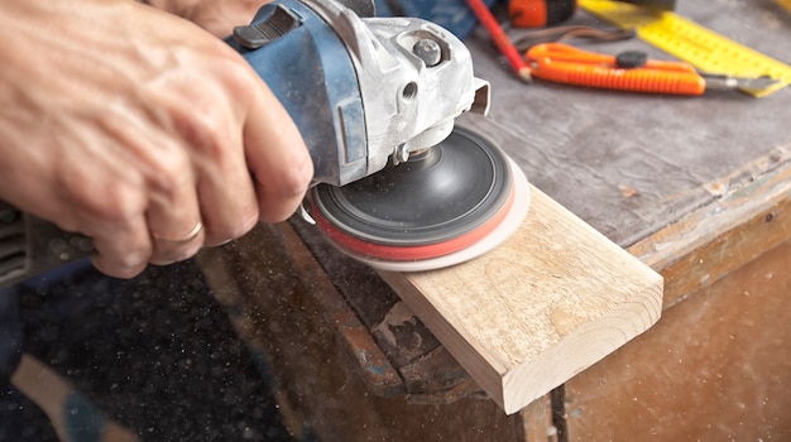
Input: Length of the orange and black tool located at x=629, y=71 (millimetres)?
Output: 168
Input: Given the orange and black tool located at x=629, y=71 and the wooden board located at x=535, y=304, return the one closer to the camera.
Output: wooden board
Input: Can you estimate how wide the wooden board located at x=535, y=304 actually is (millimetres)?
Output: 99
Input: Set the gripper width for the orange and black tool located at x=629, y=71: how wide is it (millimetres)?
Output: 26
